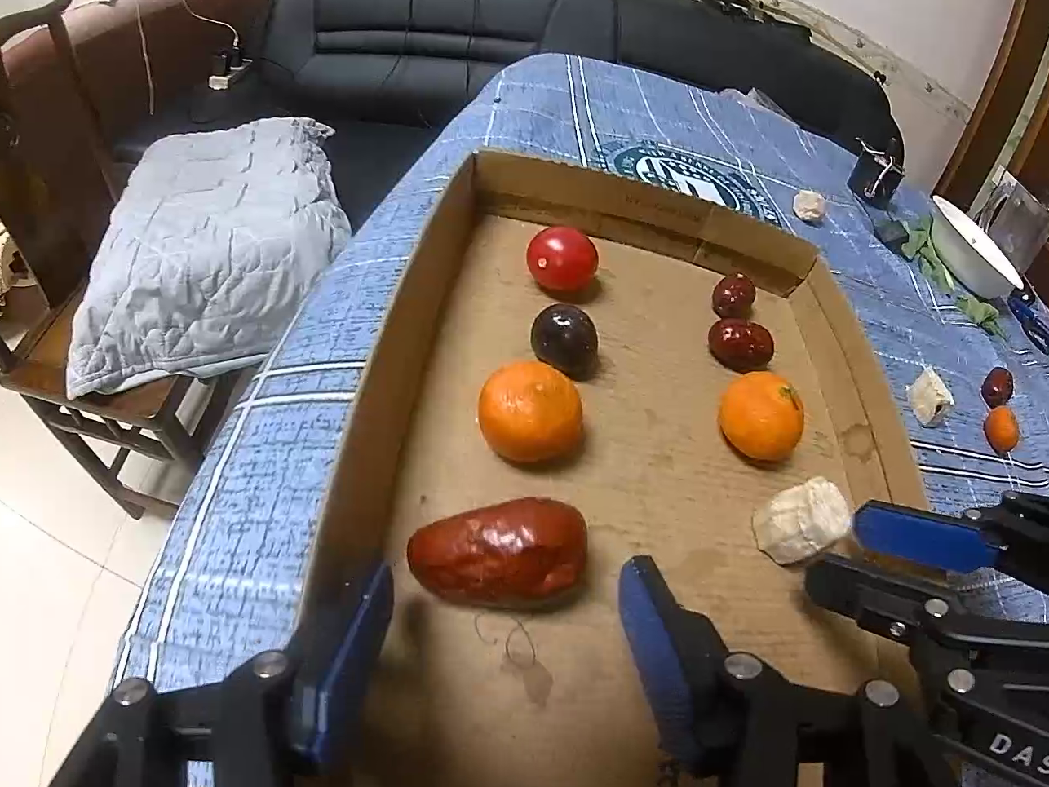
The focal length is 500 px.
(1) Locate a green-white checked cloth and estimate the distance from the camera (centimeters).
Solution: I can't tell, because I don't see any green-white checked cloth.
(2) Can you see the shallow cardboard tray?
Solution: Yep
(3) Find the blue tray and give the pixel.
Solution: I can't see the blue tray here.
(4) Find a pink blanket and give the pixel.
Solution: I can't find the pink blanket in this picture.
